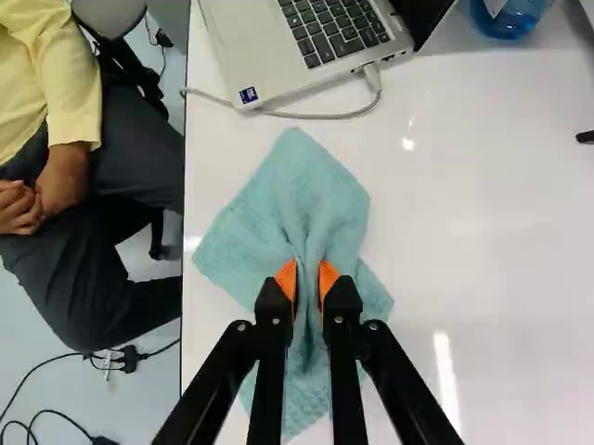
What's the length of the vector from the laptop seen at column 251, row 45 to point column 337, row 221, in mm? roughly 244 mm
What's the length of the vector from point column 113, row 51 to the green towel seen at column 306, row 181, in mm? roughly 694 mm
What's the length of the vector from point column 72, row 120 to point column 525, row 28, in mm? roughly 719 mm
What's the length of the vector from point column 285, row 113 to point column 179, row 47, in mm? roughly 1466 mm
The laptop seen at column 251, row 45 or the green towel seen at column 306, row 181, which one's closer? the green towel
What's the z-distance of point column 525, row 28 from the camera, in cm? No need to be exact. roughly 24 cm
